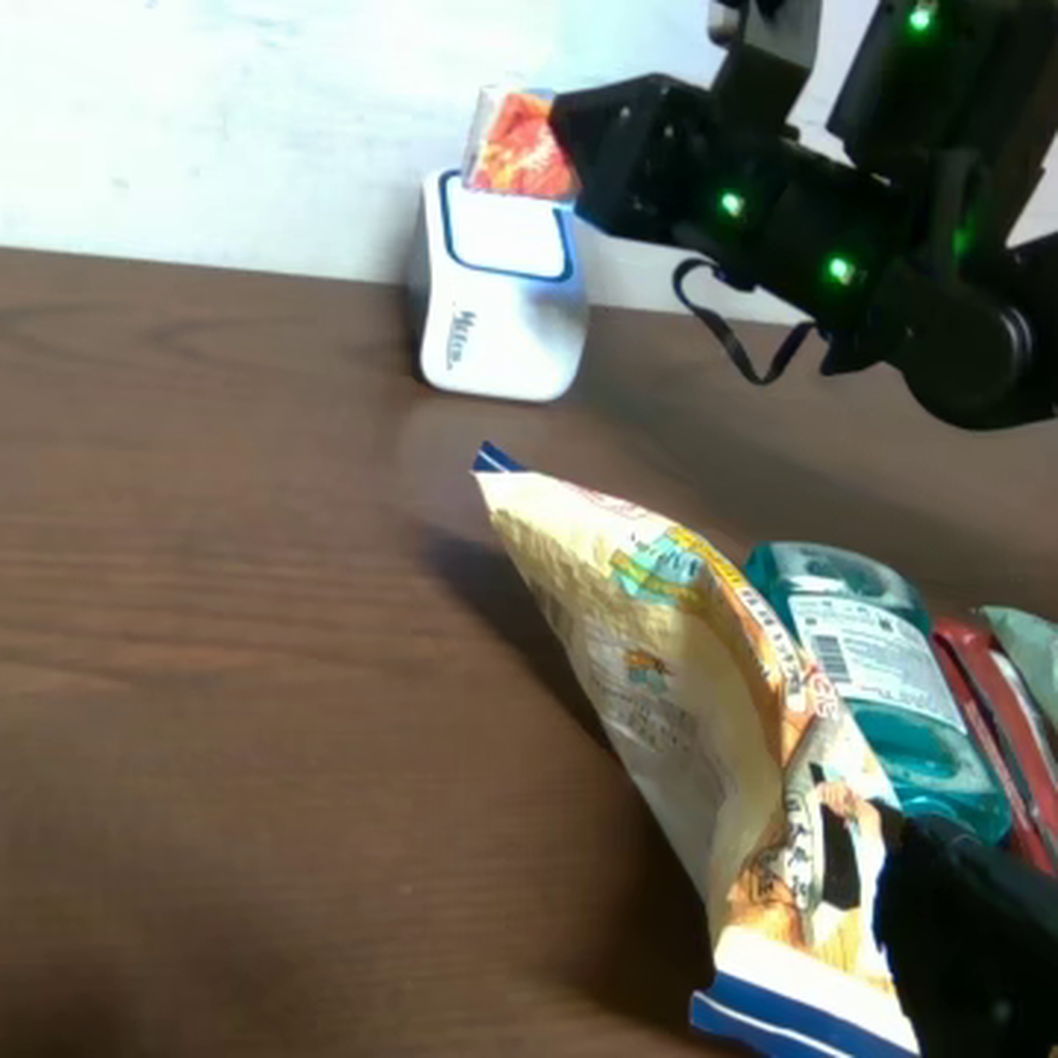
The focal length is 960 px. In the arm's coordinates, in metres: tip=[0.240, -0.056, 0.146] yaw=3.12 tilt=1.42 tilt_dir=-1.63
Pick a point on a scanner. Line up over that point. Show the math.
Scanner: at (501, 295)
Spot straight below the gripper: below the picture
Gap right in the picture ~ 0.065 m
Gap up in the picture ~ 0.416 m
Picture right, in the arm's axes = (cos(yaw), sin(yaw)) = (cos(3.12), sin(3.12)) = (-1.000, 0.022)
Picture up, in the arm's axes = (-sin(yaw), cos(yaw)) = (-0.022, -1.000)
Move = gap right * picture right + gap up * picture up = 0.065 * (-1.000, 0.022) + 0.416 * (-0.022, -1.000) = (-0.074, -0.415) m
Target = tip + move = (0.240, -0.056) + (-0.074, -0.415) = (0.166, -0.471) m
Length of the move = sqrt((-0.074)**2 + (-0.415)**2) = 0.422 m
Already lined up (within 0.02 m)? 0.422 >= 0.02, so no
